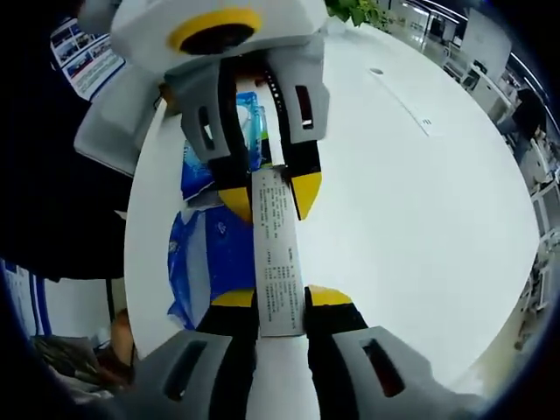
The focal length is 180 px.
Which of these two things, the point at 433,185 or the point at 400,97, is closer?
the point at 433,185

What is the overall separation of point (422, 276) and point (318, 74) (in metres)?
0.235

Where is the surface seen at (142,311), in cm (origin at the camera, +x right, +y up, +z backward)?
(-19.5, -14.8, -17.2)

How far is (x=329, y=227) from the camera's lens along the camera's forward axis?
203 millimetres

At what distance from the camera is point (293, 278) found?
4.19 inches

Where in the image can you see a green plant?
[359,10]

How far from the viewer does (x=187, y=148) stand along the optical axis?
0.230 meters

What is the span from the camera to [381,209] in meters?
0.205

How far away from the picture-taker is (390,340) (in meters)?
0.044

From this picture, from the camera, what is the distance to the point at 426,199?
7.98 inches

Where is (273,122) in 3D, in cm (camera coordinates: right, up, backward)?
(-1.2, 13.9, -27.8)

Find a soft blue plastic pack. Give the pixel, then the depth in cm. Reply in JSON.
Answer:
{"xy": [213, 255], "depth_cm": 14.9}

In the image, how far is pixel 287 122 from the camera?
0.100 meters

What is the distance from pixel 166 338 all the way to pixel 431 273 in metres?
0.350

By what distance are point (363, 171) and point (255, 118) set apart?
16.5 cm

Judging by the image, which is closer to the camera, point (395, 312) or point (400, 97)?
point (395, 312)

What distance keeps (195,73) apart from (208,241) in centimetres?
13.3

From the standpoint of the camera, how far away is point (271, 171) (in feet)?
0.459

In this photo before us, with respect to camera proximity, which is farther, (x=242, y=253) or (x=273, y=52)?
(x=242, y=253)
